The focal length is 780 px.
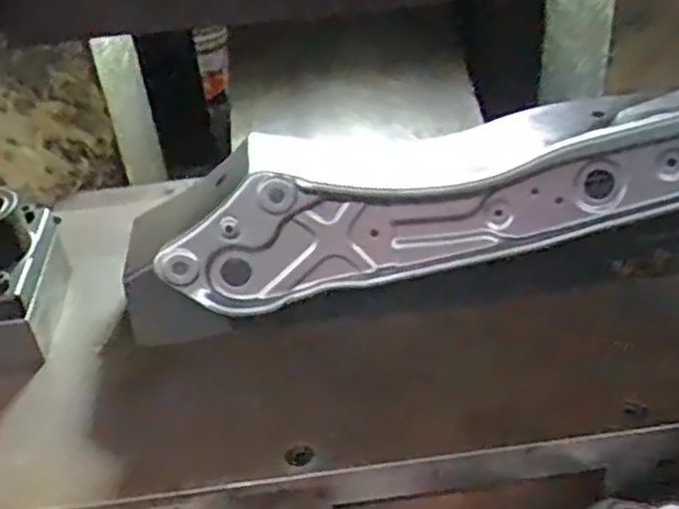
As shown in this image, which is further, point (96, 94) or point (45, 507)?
point (96, 94)

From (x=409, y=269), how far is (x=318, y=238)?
8.0cm

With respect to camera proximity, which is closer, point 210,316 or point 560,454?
point 560,454

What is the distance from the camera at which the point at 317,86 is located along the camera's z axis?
4.776ft

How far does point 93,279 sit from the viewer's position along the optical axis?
83.7 cm

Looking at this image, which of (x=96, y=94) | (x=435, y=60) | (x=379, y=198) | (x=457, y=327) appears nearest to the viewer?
(x=379, y=198)

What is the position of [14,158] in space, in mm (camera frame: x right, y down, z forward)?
(-449, -133, 1082)

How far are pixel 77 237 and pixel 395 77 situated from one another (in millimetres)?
730

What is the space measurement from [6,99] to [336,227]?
59.7 cm

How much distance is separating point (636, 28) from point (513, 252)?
1.904 feet

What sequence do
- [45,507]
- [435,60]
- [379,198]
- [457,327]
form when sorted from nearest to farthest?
[45,507]
[379,198]
[457,327]
[435,60]

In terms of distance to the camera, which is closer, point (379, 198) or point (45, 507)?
point (45, 507)

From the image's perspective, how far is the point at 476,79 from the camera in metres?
1.430

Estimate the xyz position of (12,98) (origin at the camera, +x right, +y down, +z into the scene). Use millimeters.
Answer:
(-423, -202, 1013)

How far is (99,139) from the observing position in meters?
1.067

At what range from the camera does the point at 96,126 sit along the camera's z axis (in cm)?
105.7

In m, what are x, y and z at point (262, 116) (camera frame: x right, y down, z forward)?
(-0.156, -0.279, 1.577)

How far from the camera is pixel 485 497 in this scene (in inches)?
24.53

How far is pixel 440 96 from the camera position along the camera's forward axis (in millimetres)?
1470

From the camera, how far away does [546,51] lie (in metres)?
1.435

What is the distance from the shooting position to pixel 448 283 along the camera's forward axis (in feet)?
2.162

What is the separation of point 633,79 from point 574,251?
483mm

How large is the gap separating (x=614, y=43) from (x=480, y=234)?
0.588 m
